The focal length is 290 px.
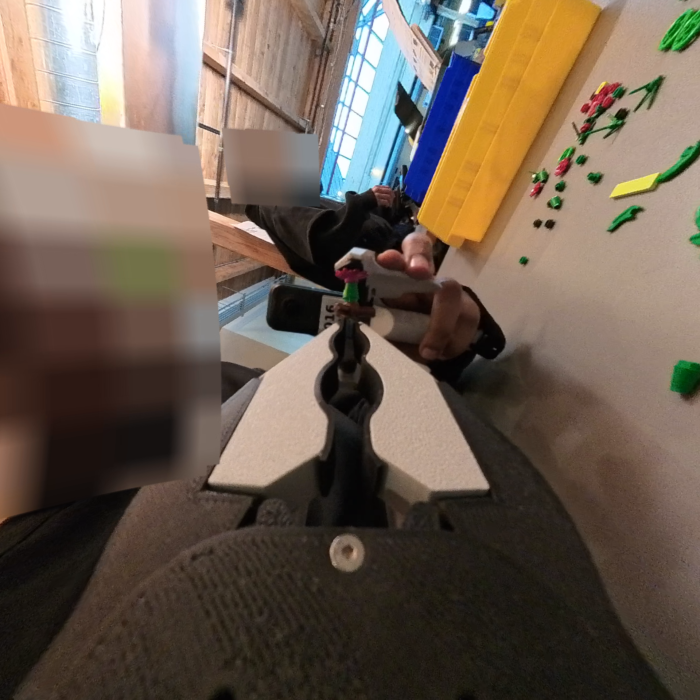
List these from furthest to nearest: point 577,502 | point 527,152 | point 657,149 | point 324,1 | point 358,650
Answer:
point 324,1 → point 527,152 → point 657,149 → point 577,502 → point 358,650

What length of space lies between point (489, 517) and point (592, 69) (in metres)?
0.452

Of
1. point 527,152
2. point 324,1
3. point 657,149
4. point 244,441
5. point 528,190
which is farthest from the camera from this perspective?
point 324,1

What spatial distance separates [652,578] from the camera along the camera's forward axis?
95 millimetres

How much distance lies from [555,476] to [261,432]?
0.151 meters

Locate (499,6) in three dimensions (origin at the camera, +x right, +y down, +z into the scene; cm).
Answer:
(156.4, -359.6, 307.7)

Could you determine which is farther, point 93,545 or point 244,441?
point 93,545

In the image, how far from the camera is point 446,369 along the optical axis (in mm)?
265

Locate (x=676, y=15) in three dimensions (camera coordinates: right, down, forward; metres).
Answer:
(0.219, -0.224, 0.197)

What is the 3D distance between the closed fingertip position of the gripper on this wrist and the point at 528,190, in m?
0.326

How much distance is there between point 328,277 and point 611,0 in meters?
0.850

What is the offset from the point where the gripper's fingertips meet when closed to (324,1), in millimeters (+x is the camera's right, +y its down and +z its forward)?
(-389, -5262, 4291)

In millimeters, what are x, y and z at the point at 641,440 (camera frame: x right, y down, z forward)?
(114, 35, 115)

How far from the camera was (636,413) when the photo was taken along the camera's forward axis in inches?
4.74

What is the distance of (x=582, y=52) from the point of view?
1.124 ft

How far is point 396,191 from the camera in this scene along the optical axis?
3.865 ft

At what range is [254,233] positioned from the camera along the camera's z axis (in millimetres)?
2013

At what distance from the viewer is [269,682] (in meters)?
0.038

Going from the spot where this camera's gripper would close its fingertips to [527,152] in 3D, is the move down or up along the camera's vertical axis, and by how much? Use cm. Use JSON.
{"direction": "up", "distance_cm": 25.3}

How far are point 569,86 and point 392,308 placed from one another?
380mm

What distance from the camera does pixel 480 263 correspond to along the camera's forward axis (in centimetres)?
41.9

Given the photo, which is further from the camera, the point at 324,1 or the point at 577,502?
the point at 324,1

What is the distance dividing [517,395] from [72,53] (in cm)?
254.0

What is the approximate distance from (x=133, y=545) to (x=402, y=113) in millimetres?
2813

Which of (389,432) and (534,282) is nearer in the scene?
(389,432)

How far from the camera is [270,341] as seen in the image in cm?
419.6

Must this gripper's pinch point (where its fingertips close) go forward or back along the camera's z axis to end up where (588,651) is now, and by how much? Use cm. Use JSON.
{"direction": "back", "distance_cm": 11.3}
